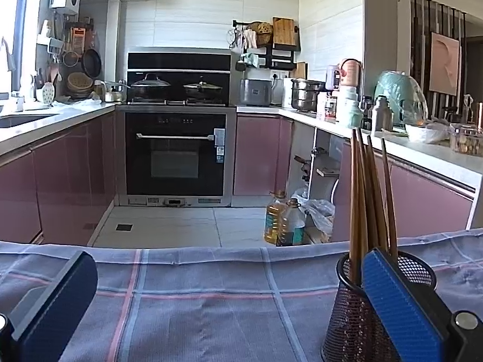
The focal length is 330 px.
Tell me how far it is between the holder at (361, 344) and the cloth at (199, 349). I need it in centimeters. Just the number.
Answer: 14.6
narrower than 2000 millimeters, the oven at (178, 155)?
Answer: Yes.
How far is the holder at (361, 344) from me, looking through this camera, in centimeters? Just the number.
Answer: 22.9
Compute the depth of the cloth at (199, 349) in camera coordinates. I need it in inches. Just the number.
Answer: 10.7
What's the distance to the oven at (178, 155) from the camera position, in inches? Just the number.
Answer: 98.4
